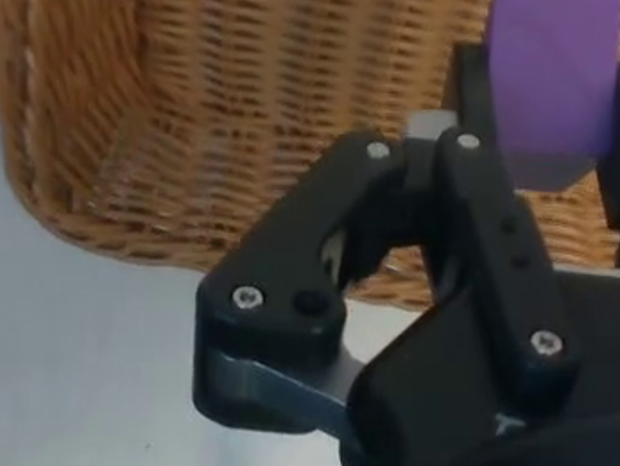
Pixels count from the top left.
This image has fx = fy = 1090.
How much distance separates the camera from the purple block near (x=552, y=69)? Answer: ~22.0 cm.
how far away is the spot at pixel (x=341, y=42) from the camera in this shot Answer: ~37.5 cm.
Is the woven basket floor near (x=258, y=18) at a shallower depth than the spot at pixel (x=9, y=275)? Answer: Yes.
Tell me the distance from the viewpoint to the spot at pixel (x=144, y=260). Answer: ~37.6 cm.
